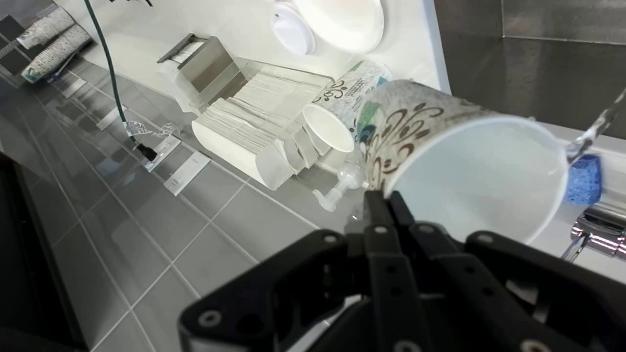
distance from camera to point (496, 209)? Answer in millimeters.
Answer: 195mm
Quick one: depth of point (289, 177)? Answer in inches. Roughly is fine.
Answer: 25in
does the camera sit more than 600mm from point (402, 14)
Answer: No
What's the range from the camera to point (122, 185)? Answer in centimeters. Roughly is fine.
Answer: 90cm
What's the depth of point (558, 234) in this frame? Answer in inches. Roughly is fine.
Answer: 15in
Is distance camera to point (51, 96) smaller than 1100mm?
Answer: No
